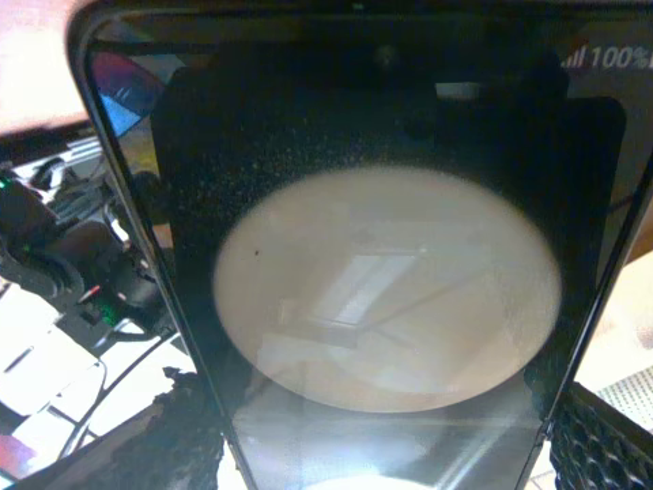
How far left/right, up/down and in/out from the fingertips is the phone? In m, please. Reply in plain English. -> For the tool tip to get to the phone, move it 0.002 metres right, 0.056 metres up and 0.008 metres back.
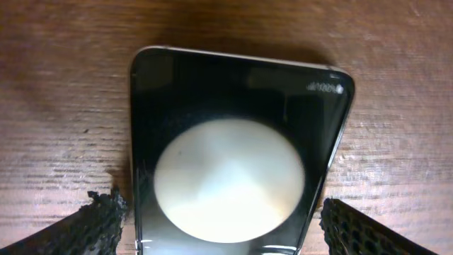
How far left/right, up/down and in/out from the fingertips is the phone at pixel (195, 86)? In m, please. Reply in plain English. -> For the tool tip to get to the phone, move it 0.009 metres left, 0.052 metres up and 0.001 metres back.
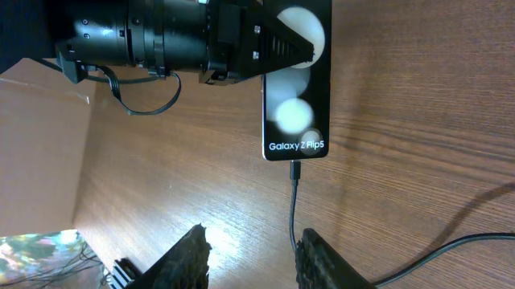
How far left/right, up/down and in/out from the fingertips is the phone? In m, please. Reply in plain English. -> For the tool tip to get to the phone, move it 0.041 metres right, 0.017 metres up and 0.186 metres forward.
